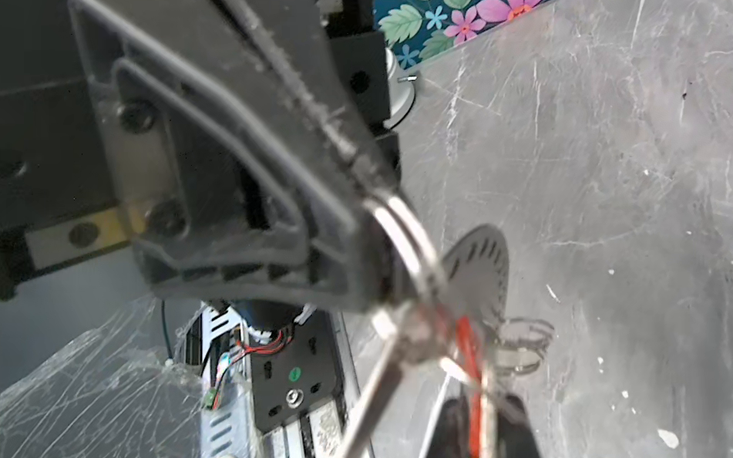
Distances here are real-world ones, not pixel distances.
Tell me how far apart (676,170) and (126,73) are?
462 millimetres

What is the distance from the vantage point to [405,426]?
42.1 cm

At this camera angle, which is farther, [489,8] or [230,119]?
[489,8]

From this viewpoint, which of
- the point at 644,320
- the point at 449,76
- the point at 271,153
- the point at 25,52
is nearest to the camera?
the point at 271,153

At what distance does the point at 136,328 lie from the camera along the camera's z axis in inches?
22.96

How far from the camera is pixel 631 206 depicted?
432 mm

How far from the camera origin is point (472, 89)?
1.967 ft

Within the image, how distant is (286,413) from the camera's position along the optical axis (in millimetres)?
458

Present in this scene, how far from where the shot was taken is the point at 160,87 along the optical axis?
96 mm

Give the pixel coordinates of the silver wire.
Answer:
(413, 241)

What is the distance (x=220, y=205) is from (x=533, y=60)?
1.808 ft

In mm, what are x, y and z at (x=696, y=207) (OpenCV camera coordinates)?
(283, -14, 404)

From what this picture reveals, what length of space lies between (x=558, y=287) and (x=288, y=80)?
38.3 centimetres

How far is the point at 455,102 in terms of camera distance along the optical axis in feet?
1.968

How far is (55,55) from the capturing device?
0.366 feet

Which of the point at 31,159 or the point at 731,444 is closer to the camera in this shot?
the point at 31,159

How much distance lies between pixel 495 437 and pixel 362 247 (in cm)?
3.9

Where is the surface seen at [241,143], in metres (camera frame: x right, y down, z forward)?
(-0.019, -0.013, 0.087)
